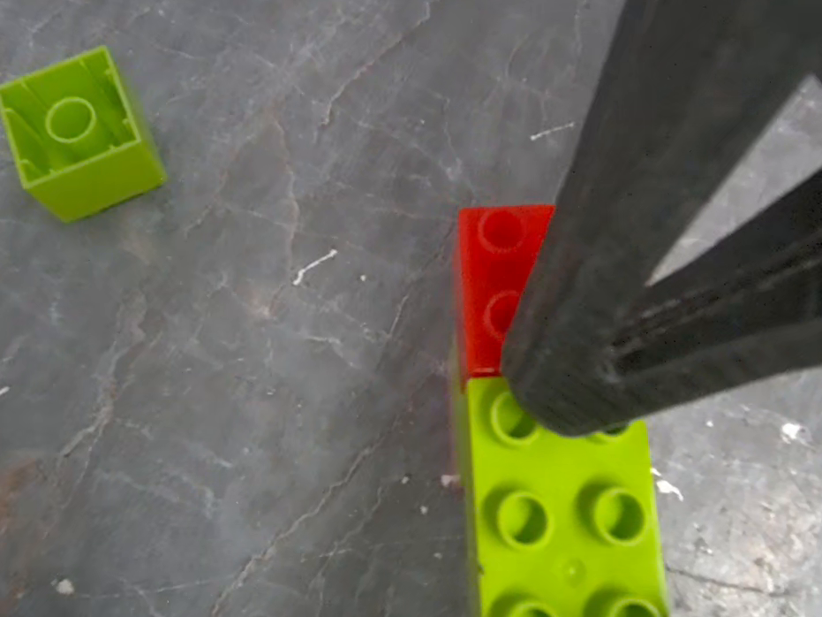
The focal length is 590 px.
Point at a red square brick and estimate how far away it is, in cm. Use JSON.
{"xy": [486, 286], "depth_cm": 11.3}
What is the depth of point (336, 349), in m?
0.168
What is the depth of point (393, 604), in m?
0.151
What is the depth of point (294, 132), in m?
0.186
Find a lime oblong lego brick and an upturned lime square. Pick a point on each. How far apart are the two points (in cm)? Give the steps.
Lime oblong lego brick: pixel (574, 596), depth: about 9.7 cm
Upturned lime square: pixel (79, 127), depth: about 16.6 cm
Offset across the image: about 15.3 cm
Depth offset = 16.6 - 9.7 = 6.9 cm
Straight-line distance = sqrt(offset across the image^2 + depth offset^2) = sqrt(15.3^2 + 6.9^2) = 16.8 cm
